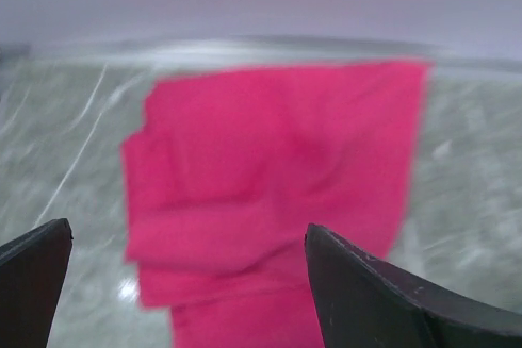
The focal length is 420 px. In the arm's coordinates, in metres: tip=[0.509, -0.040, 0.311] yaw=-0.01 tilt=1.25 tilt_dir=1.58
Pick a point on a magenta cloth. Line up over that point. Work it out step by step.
Magenta cloth: pixel (242, 158)
Spot straight below the gripper: (209, 301)
Offset right in the picture ≈ 0.033 m
Offset up in the picture ≈ 0.141 m
Picture right, in the arm's axes = (cos(yaw), sin(yaw)) = (cos(-0.01), sin(-0.01)) = (1.000, -0.010)
Picture up, in the arm's axes = (-sin(yaw), cos(yaw)) = (0.010, 1.000)
Move = offset right × picture right + offset up × picture up = 0.033 × (1.000, -0.010) + 0.141 × (0.010, 1.000) = (0.034, 0.141) m
New position = tip + move = (0.509, -0.040) + (0.034, 0.141) = (0.543, 0.101) m
Distance to move = √(0.034² + 0.141²) = 0.145 m
Lined up already (within 0.02 m)? 0.145 ≥ 0.02, so no
